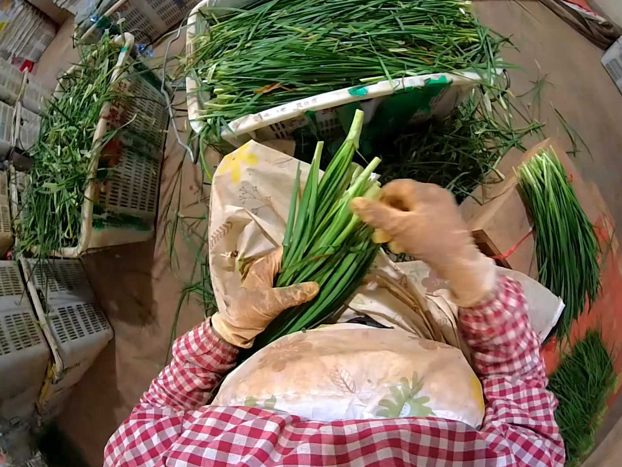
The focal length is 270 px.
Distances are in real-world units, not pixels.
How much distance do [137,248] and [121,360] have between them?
1.793ft

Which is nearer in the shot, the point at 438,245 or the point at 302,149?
the point at 438,245

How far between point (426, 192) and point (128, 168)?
0.803 m

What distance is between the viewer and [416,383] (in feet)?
0.599

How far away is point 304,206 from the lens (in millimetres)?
294

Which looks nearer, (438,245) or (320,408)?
(320,408)

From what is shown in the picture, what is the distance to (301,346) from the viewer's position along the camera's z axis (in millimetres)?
245

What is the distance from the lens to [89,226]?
501 millimetres

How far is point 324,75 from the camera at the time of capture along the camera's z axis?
0.439m

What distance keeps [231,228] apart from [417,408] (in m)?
0.307

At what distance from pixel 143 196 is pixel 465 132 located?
1.047 meters

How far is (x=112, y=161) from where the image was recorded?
58.2 cm

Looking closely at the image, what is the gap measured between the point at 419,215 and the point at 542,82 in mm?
1210

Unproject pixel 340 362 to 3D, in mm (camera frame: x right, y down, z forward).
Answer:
(23, 107, 206)

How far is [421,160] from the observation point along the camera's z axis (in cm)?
67.9

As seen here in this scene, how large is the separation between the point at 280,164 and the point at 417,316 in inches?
11.78

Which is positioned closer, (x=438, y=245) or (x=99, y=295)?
(x=438, y=245)

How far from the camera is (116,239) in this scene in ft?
2.124

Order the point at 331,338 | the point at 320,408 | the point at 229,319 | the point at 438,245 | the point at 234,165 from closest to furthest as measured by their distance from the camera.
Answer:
1. the point at 320,408
2. the point at 438,245
3. the point at 331,338
4. the point at 229,319
5. the point at 234,165

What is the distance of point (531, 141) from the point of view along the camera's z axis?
699 millimetres

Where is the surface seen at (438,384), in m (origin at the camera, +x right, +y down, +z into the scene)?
(0.113, 0.136, 0.197)

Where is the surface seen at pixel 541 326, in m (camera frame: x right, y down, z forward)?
(0.390, 0.157, 0.317)

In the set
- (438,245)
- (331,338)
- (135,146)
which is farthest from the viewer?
(135,146)
